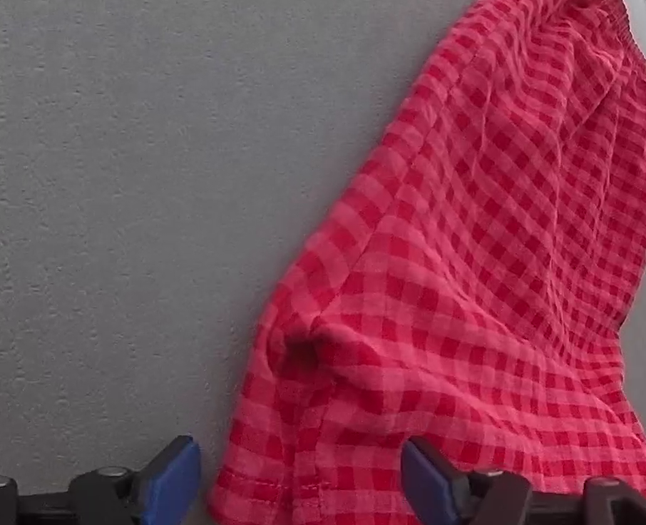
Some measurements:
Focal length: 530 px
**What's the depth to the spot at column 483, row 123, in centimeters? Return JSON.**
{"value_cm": 23.6}

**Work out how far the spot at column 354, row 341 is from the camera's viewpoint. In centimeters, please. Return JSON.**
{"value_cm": 17.4}

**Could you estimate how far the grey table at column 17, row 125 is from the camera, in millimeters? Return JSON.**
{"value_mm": 136}

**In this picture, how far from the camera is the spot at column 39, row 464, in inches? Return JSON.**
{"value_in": 5.5}

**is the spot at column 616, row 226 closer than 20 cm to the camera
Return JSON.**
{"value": false}

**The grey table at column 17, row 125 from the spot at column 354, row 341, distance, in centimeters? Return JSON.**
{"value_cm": 12.8}

